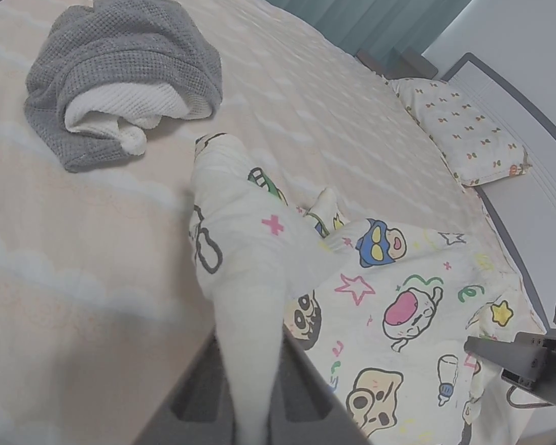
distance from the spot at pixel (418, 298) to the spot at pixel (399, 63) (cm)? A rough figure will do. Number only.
177
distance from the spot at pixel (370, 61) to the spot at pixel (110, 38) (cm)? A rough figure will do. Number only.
172
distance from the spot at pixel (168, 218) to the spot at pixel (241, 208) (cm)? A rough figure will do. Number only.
9
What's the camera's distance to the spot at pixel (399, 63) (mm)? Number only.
1428
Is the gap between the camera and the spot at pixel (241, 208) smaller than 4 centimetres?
no
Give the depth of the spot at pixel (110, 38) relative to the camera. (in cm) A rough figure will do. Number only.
12
